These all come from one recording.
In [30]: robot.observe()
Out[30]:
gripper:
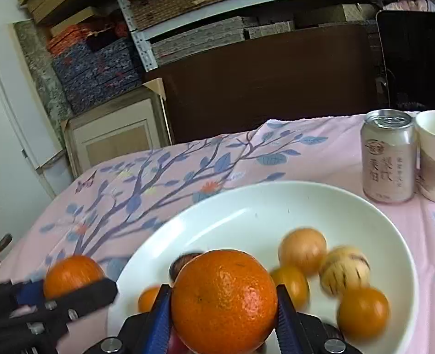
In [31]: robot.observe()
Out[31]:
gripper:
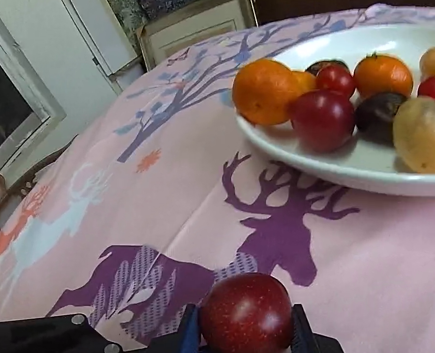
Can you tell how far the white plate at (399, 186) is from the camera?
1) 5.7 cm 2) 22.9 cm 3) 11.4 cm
3
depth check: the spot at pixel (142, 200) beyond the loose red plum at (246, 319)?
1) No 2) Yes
2
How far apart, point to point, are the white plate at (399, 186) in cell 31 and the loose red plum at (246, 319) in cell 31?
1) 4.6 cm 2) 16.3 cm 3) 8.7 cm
3
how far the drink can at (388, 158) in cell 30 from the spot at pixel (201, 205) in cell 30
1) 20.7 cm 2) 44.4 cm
1
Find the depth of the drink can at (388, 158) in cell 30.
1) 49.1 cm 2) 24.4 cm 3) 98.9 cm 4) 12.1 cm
2
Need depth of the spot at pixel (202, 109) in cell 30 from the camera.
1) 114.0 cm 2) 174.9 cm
1
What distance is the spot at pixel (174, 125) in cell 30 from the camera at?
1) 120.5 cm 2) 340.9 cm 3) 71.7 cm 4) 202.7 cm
1
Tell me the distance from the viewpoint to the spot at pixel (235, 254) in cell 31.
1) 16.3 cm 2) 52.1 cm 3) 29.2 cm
1
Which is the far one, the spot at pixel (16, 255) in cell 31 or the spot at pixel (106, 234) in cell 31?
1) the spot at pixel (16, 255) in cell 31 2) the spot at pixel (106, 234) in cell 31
1
